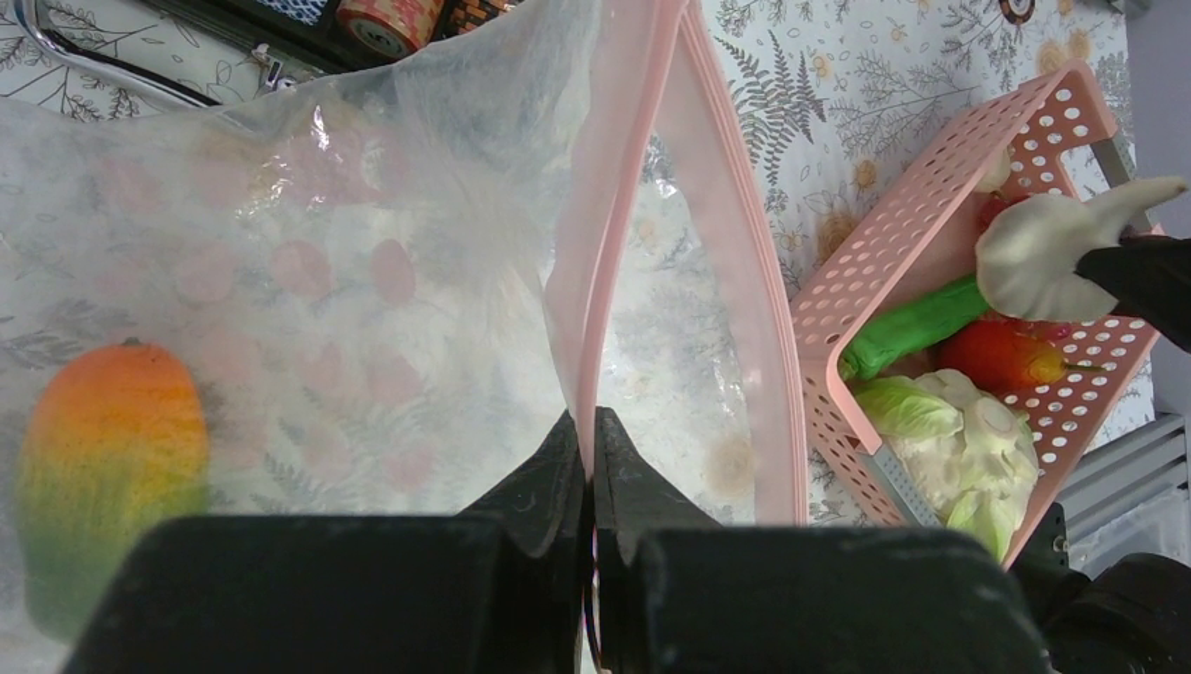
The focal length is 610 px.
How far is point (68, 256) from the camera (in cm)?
25.6
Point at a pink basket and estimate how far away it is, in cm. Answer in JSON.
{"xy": [903, 253], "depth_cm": 34.9}
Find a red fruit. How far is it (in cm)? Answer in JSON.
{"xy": [1006, 358], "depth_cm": 41.3}
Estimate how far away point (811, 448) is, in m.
0.419
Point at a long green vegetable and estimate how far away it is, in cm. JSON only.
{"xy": [924, 322], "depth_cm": 41.7}
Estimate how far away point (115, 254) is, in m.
0.262
